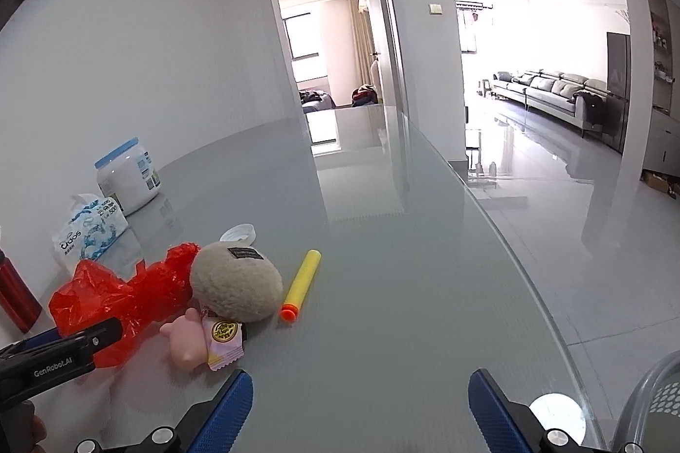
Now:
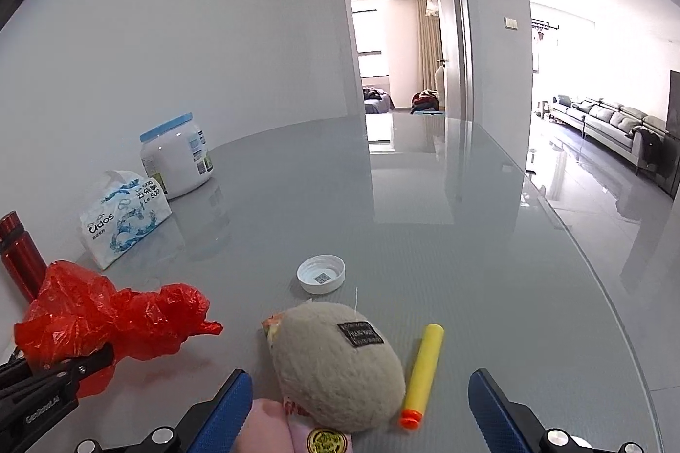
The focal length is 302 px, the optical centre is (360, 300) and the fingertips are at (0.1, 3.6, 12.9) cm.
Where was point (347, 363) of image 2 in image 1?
[230, 266]
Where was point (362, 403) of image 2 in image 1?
[240, 291]
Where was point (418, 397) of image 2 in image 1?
[294, 295]
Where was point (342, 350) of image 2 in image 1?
[228, 260]
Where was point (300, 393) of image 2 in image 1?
[202, 291]
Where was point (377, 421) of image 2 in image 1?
[256, 308]
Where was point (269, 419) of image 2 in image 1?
[189, 322]
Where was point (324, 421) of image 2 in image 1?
[220, 311]
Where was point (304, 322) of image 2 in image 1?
[207, 250]
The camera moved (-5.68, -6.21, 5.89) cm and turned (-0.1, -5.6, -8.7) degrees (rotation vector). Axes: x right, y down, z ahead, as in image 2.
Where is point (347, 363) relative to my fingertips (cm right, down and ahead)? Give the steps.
Match in image 1: (230, 266)
Lens distortion: small
Corrected for the turn = (230, 266) rotated by (0.1, 5.6, 8.7) degrees = (270, 250)
Shift in y = 250 − 363 = -113 px
Pixels from centre = 250 − 300 = -50 px
Depth = (focal length × move down − pixels from centre × move ahead) / shift = (302 × (-6.21) − (-50) × 5.89) / (-113) = (-1875.42 − (-294.5)) / (-113) = -1580.92 / (-113) = 14.0 cm
Right of the camera = (x − centre x) × depth / focal length = (347 − 360) × 14.0 / 302 = -0.6 cm
Down from the camera = (y − centre y) × depth / focal length = (363 − 300) × 14.0 / 302 = 2.9 cm
Offset = (right, down, depth) − fingertips = (-0.6, 2.9, 14.0) − (0.1, 3.6, 12.9) = (-0.7, -0.7, 1.1) cm
Between the fingers? maybe
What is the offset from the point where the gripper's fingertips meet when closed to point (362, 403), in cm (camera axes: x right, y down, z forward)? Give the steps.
Match in image 1: (240, 291)
Lens distortion: small
Corrected for the turn = (240, 291) rotated by (0.1, 5.6, 8.7) degrees = (276, 276)
Shift in y = 276 − 403 = -127 px
Pixels from centre = 276 − 300 = -24 px
Depth = (focal length × move down − pixels from centre × move ahead) / shift = (302 × (-6.21) − (-24) × 5.89) / (-127) = (-1875.42 − (-141.36)) / (-127) = -1734.06 / (-127) = 13.7 cm
Right of the camera ≈ 0.1 cm
Down from the camera ≈ 4.9 cm
Offset = (right, down, depth) − fingertips = (0.1, 4.9, 13.7) − (0.1, 3.6, 12.9) = (0.0, 1.3, 0.8) cm
Between the fingers? maybe
